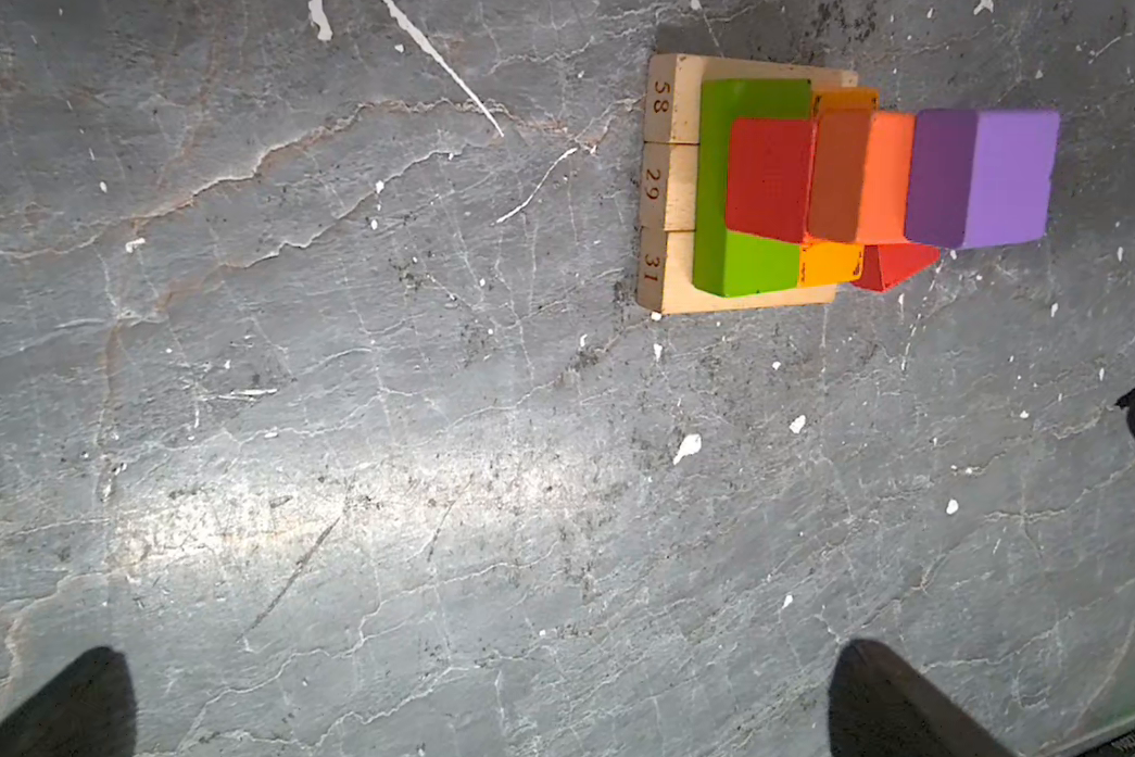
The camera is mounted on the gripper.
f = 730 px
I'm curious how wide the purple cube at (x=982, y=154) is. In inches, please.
1.3
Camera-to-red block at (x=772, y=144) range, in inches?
7.6
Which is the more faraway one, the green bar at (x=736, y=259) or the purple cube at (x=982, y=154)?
green bar
